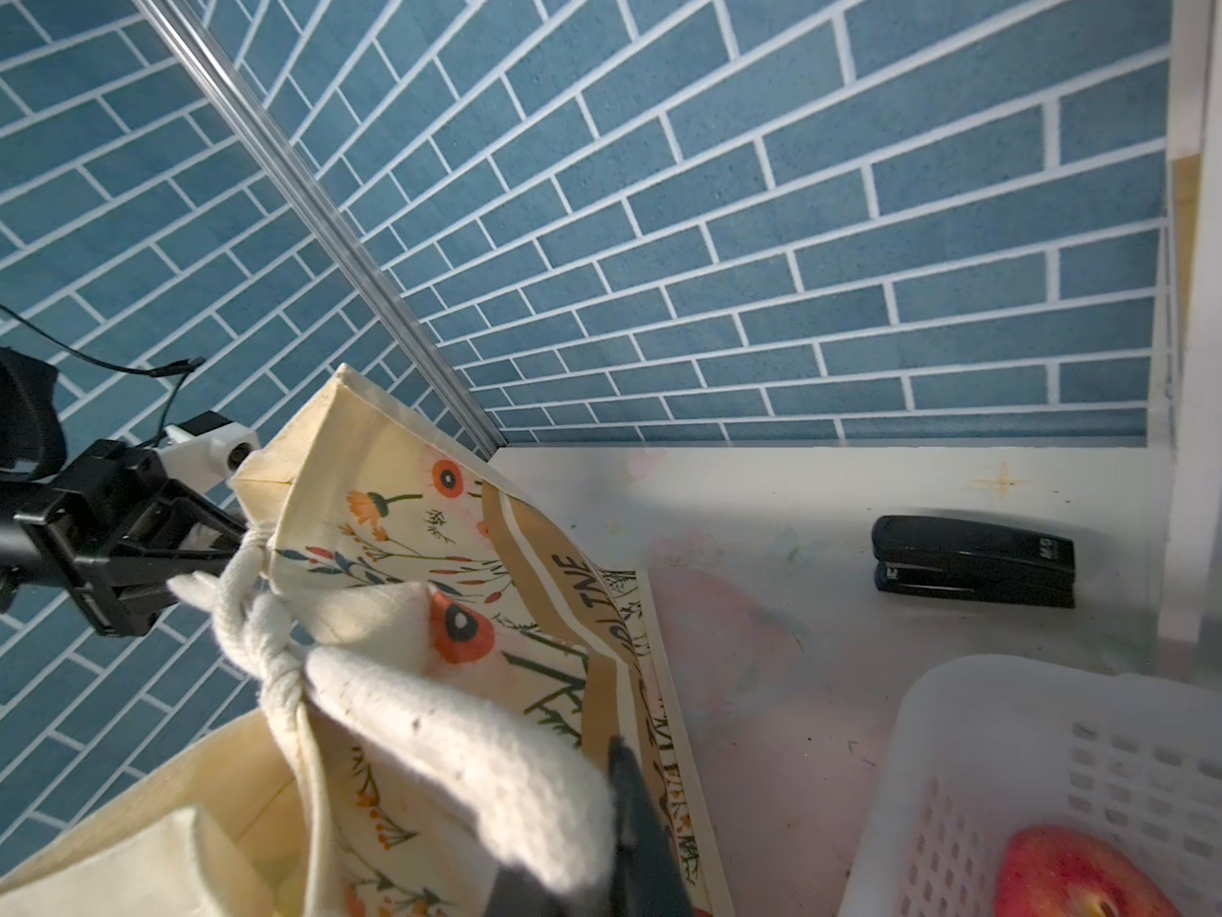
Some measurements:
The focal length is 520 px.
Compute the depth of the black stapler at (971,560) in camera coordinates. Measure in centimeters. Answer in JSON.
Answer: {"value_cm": 31.5}
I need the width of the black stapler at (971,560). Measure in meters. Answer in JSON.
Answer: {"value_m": 0.049}
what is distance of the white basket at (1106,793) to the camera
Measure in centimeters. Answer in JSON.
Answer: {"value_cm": 20.2}
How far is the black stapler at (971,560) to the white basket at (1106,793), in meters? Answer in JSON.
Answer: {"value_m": 0.136}
